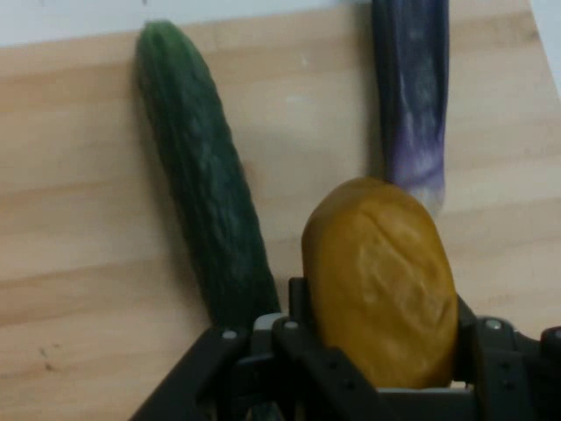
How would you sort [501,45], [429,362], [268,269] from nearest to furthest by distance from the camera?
1. [429,362]
2. [268,269]
3. [501,45]

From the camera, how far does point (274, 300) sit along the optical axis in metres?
0.24

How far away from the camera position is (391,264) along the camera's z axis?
14.4cm

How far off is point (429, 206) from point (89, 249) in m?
0.17

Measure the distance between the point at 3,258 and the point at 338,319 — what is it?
19.8 cm

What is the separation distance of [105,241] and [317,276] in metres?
0.15

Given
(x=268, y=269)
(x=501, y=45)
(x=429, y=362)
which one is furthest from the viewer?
(x=501, y=45)

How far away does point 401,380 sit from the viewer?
0.13m

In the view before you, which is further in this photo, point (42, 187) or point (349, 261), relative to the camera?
point (42, 187)

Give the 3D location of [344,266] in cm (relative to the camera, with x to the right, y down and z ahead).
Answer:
(1.8, 1.6, 14.6)

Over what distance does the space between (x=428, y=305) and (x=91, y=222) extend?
0.19m

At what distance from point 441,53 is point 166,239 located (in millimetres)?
166

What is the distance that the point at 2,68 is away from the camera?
0.29 m

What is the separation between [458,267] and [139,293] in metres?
0.16

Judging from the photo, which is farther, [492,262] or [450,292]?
[492,262]

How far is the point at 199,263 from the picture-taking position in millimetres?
244

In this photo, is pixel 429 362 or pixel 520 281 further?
pixel 520 281

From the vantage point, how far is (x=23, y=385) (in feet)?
0.83

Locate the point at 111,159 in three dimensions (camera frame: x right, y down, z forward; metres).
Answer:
(-0.088, -0.026, 0.278)

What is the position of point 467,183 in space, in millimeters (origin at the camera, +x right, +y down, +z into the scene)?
(95, -13, 273)

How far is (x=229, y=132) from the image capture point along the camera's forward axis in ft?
0.83

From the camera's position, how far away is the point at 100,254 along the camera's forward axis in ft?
0.88

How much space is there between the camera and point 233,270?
0.23 metres
